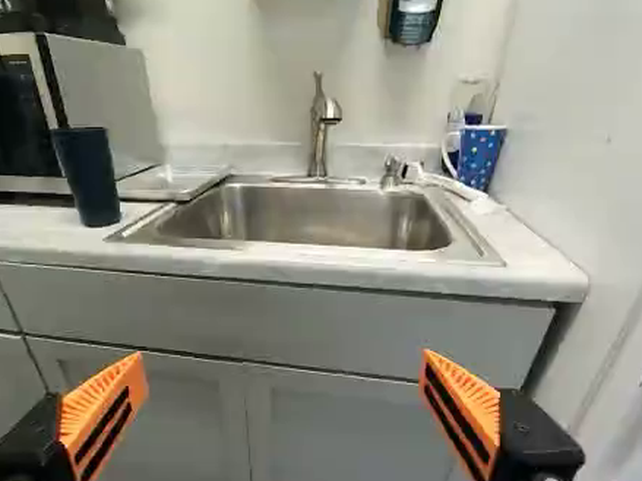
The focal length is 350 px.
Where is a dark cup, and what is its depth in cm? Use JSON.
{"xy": [89, 176], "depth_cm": 59.7}
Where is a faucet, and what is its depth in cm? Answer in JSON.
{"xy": [321, 132], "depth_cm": 88.5}
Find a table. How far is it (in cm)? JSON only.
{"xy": [34, 247], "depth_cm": 57.7}
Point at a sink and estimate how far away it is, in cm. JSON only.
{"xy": [296, 215], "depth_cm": 93.6}
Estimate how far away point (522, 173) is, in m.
0.65
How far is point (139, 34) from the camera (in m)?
0.95
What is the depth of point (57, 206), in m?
0.75
